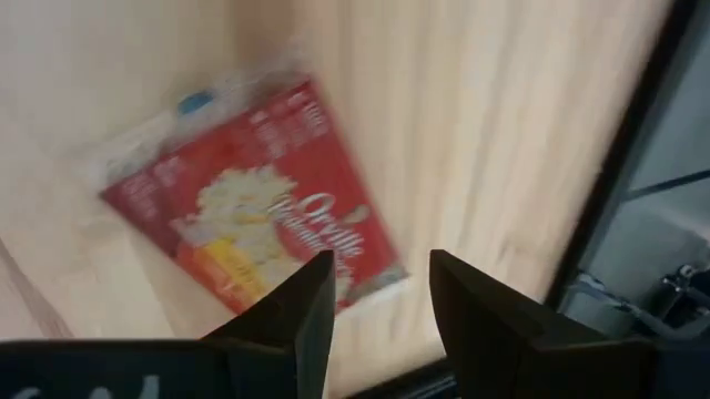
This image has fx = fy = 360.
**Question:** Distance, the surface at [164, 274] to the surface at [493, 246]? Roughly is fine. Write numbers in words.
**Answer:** Ten inches

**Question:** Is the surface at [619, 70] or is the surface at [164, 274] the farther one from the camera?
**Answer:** The surface at [619, 70]

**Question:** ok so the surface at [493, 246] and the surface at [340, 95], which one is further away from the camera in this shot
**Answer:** The surface at [493, 246]

